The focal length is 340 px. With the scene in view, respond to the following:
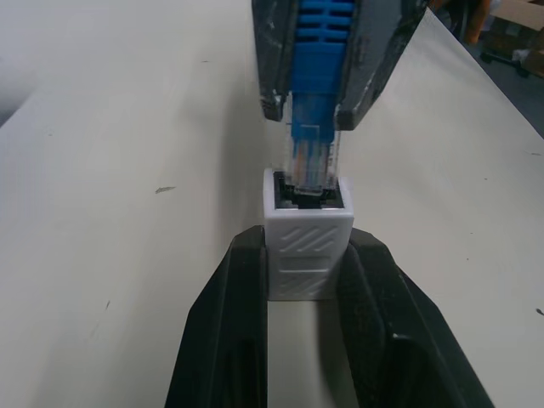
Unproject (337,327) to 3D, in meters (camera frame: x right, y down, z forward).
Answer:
(0.017, 0.033, 0.090)

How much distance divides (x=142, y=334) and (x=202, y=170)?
6.7cm

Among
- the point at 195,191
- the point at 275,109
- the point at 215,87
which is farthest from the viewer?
the point at 215,87

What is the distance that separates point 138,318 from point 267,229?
0.045m

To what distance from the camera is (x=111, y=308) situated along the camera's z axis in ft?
0.301

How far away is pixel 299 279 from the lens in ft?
0.282

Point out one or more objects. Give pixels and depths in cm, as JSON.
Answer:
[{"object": "white coupler", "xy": [308, 242], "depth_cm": 7.8}]

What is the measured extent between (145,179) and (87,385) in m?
0.072

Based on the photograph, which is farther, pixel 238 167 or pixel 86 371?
pixel 238 167

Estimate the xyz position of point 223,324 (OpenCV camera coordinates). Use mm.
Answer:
(-9, 22, 61)

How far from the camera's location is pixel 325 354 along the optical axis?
8.5 centimetres

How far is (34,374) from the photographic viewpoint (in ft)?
0.264

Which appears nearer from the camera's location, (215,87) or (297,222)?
(297,222)

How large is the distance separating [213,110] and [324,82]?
109mm

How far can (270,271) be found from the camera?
0.277ft

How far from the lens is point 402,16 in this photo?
62 mm

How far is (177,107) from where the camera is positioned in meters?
0.167

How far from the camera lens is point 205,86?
0.596 ft
